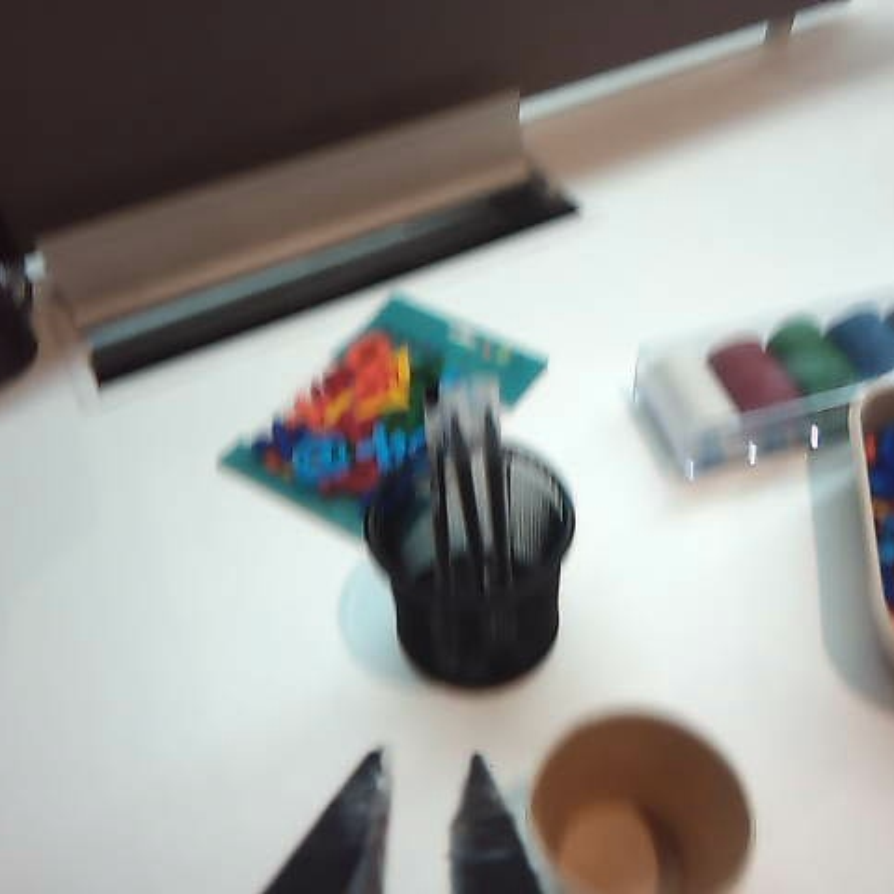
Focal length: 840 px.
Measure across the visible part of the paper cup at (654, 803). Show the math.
Actual size ≈ 7.4 cm
Edges: (533, 803), (745, 803)
Size in pixels = 745 − 533 = 212 px
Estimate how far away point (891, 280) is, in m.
0.598
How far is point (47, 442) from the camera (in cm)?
52.0
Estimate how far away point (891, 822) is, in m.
0.372
